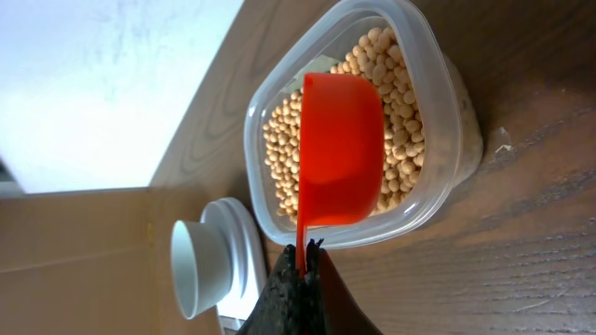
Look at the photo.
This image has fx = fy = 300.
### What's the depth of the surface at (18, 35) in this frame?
0.394 m

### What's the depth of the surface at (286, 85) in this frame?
0.209 m

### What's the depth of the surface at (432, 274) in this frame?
0.191 m

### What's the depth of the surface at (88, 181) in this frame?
0.963 m

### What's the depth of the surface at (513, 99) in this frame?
0.152 m

